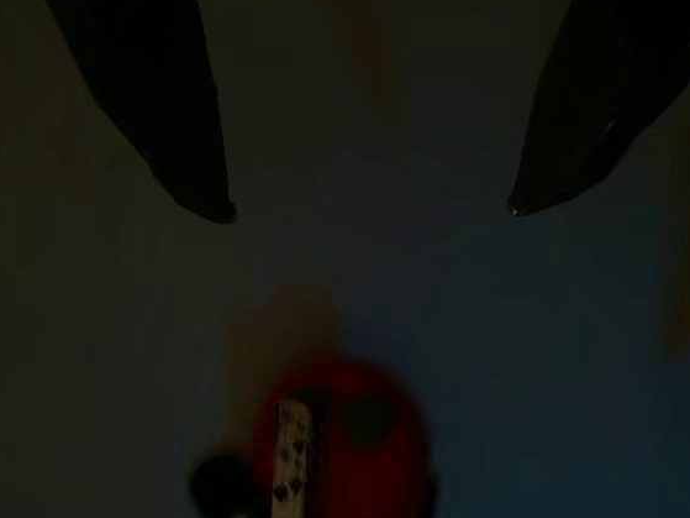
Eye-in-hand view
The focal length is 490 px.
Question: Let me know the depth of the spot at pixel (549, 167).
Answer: 0.09 metres

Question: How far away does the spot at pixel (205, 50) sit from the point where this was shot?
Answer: 0.07 metres

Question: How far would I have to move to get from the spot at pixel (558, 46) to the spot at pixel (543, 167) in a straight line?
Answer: 0.02 metres

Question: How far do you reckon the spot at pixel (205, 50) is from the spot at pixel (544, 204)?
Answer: 0.07 metres

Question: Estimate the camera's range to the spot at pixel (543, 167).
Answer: 0.09 metres

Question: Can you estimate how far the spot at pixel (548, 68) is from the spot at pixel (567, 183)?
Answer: 0.02 metres

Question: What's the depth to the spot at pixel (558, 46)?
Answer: 0.08 metres

